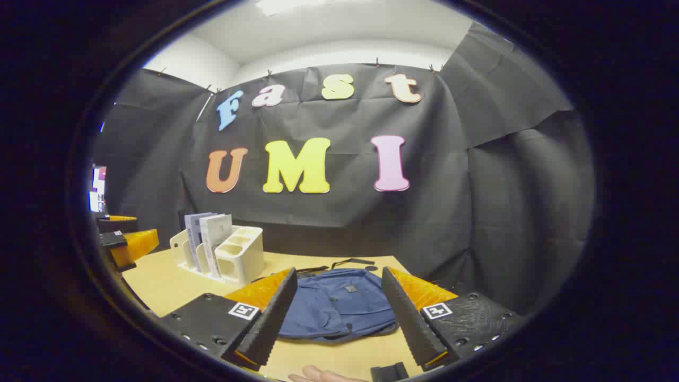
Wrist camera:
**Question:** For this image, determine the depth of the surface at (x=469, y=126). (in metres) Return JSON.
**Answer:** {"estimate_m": 0.58}

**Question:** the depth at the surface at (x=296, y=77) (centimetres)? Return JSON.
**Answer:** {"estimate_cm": 84}

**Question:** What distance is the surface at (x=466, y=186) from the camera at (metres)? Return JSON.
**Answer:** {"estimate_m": 0.66}

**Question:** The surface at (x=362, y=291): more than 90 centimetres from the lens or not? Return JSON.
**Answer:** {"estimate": false}

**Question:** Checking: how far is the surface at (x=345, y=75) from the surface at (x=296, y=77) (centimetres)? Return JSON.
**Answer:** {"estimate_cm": 33}

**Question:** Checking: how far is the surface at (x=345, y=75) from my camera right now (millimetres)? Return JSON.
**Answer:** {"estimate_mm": 809}

